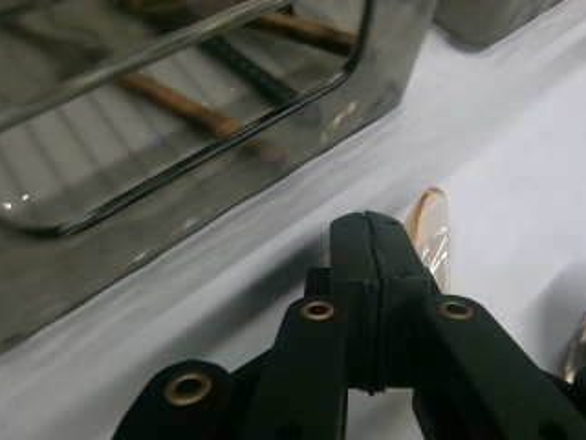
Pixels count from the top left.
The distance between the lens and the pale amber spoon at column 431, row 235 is 5 in.
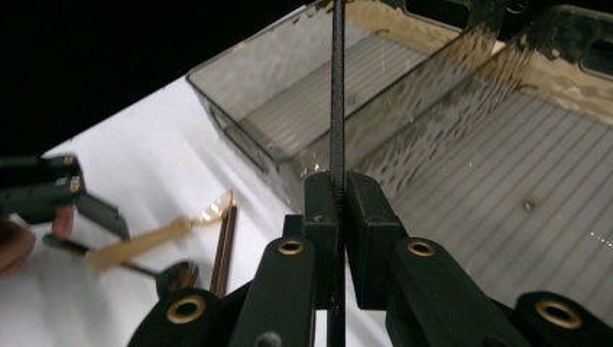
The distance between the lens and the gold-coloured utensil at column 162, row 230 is 10 in.
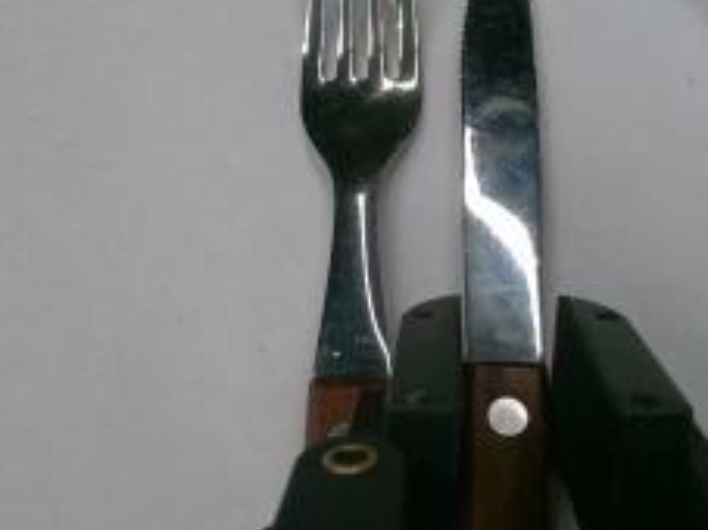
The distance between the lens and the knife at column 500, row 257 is 4 in.
